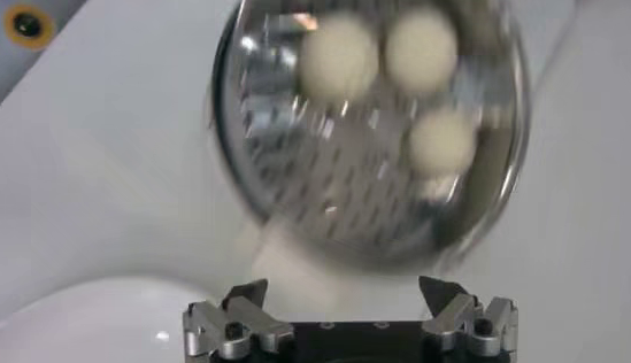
measured depth of point x=405, y=307 - 57.1 cm.
point x=323, y=256 distance from viewpoint - 30.1 cm.
distance camera to point x=363, y=143 - 38.0 cm.
measured depth of point x=360, y=160 - 37.9 cm.
distance from camera to point x=213, y=255 - 46.1 cm.
